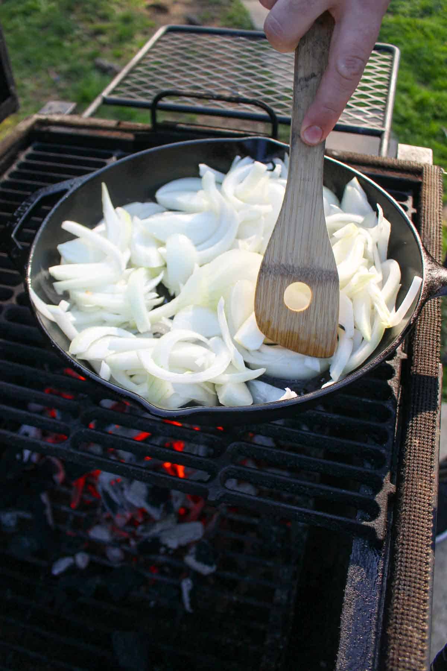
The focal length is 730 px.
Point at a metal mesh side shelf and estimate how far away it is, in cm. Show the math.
Pixel: (242, 76)
Opposite edges: (124, 68), (392, 93)
Size in pixels = sqrt((392 - 124)**2 + (93 - 68)**2) = 269 px
True size ~ 34.9 cm
Distance = focal length * true size / size in pixels = 730 * 34.9 / 269 = 94.7 cm
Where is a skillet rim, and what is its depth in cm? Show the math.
Pixel: (238, 410)
Opposite edges: (27, 293), (416, 317)
Size in pixels = sqrt((416 - 27)**2 + (317 - 293)**2) = 390 px
True size ~ 27.5 cm
Distance = focal length * true size / size in pixels = 730 * 27.5 / 390 = 51.5 cm
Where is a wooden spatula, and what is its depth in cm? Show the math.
Pixel: (303, 229)
Opposite edges: (297, 350), (322, 15)
Size in pixels = sqrt((322 - 297)**2 + (350 - 15)**2) = 336 px
True size ~ 26.2 cm
Distance = focal length * true size / size in pixels = 730 * 26.2 / 336 = 56.9 cm
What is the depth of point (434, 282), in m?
0.583
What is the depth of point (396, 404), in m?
0.608
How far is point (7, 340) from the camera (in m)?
0.690
